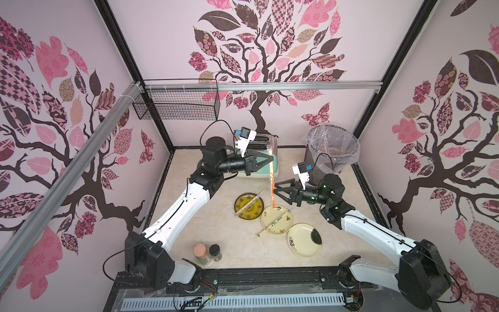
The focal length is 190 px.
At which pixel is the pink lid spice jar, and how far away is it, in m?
(200, 251), 0.726 m
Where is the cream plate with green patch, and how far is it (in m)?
(304, 240), 0.859 m
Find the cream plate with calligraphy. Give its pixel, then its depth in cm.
(273, 213), 92.6 cm
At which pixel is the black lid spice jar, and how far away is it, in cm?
(214, 249), 73.9 cm
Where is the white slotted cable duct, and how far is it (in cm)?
(310, 299), 72.1 cm
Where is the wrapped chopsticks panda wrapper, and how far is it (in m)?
(286, 213), 0.924 m
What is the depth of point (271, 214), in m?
0.92
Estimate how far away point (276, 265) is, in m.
0.80
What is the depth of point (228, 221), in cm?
92.6
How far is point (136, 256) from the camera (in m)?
0.45
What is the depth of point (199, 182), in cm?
53.6
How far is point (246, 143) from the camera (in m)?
0.60
